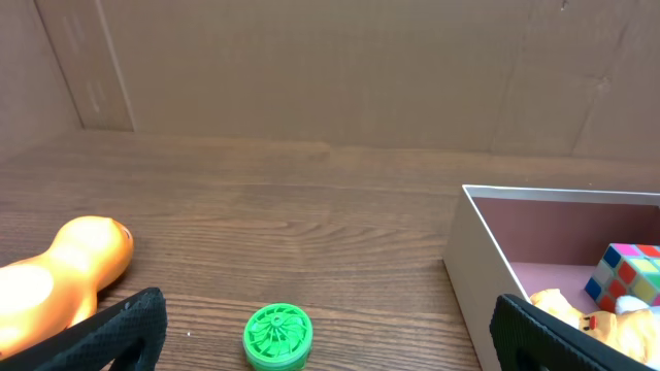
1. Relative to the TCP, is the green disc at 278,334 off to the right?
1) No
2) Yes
1
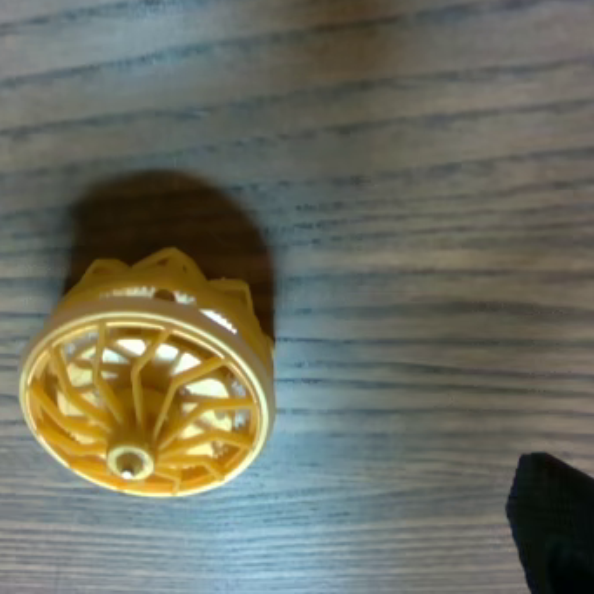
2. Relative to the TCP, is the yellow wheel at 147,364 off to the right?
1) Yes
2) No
2
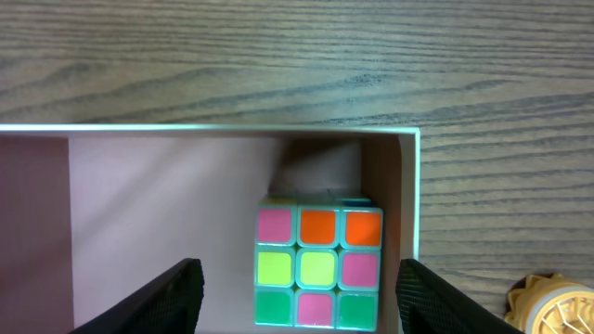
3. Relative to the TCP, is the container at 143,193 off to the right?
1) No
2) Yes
1
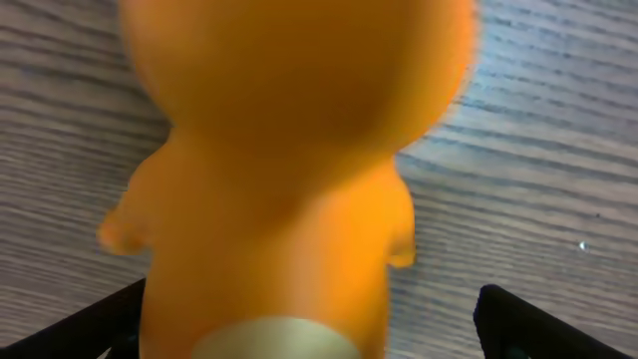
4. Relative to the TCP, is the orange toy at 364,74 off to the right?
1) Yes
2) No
1
